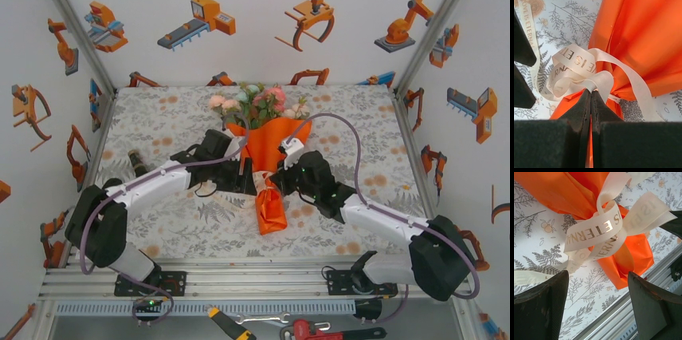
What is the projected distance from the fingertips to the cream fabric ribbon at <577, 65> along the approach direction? About 0.035 m along the axis.
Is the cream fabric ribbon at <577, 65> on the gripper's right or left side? That's left.
